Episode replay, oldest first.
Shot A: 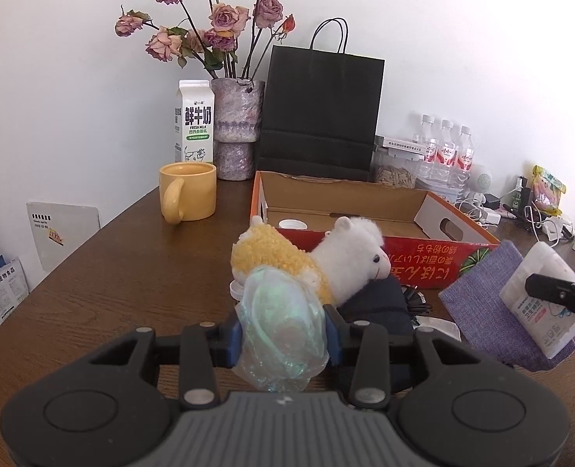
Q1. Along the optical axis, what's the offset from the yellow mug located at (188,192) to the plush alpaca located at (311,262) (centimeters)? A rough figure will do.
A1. -19

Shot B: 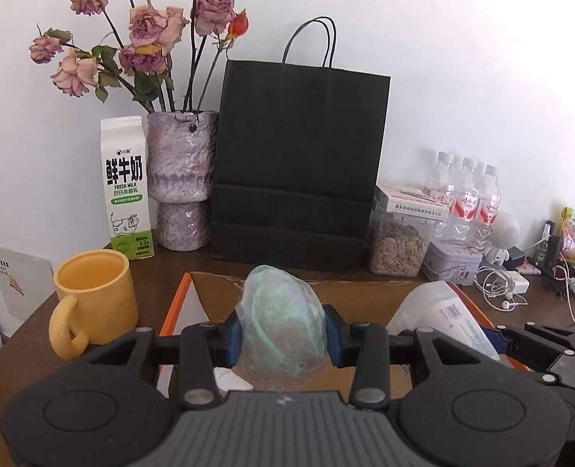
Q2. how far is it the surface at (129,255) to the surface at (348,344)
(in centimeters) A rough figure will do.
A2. 44

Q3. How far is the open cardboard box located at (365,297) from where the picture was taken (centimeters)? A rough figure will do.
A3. 34

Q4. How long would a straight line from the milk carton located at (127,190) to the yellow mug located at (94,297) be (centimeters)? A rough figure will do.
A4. 21

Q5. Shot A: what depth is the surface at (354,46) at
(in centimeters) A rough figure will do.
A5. 62

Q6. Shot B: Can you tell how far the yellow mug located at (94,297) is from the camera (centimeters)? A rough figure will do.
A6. 24

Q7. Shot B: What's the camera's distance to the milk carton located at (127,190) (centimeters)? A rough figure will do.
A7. 40

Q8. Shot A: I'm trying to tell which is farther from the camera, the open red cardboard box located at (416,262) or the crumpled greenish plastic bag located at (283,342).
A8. open red cardboard box

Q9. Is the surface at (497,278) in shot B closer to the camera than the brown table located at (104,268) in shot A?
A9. No.

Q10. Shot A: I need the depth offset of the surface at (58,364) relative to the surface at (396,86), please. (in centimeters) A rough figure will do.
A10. -49

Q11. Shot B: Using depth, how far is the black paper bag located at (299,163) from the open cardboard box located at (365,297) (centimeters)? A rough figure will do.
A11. 22

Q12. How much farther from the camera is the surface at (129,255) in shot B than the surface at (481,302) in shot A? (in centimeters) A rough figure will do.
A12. 21

